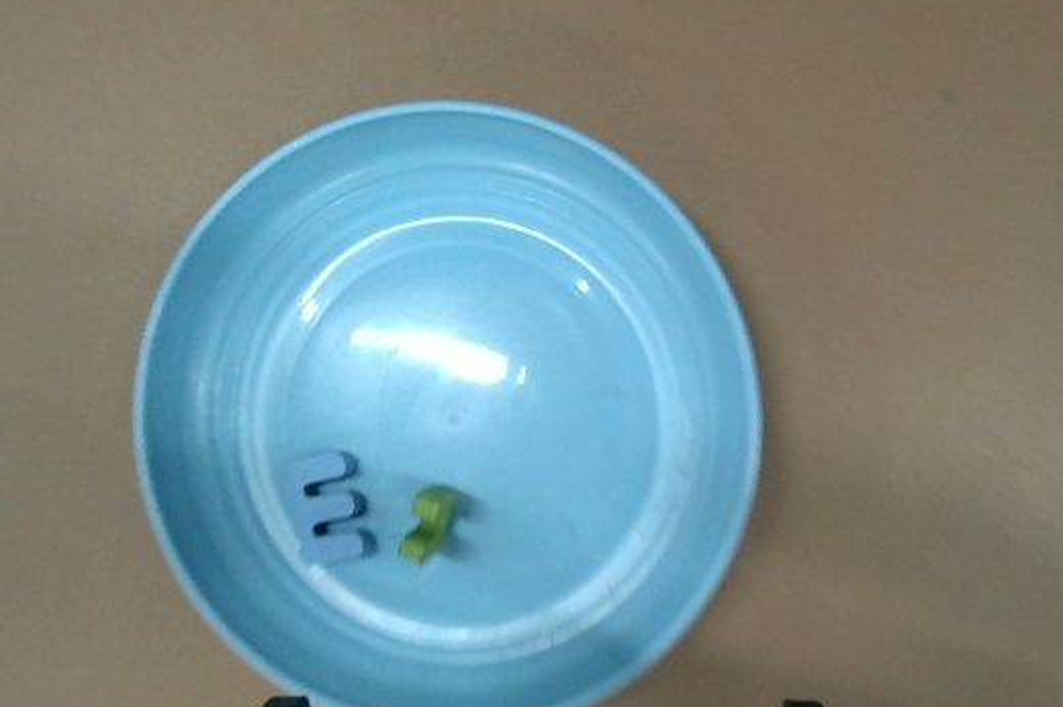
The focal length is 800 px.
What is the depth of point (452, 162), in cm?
25.3
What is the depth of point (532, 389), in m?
0.265
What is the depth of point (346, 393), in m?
0.268
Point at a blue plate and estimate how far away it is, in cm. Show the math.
Location: (440, 293)
Endpoints: (135, 418), (759, 418)
Apparent span = 759 − 135 = 624 px
Real span ≈ 19.6 cm
Depth = focal length × real span / apparent span = 800 × 19.6 / 624 = 25.1 cm
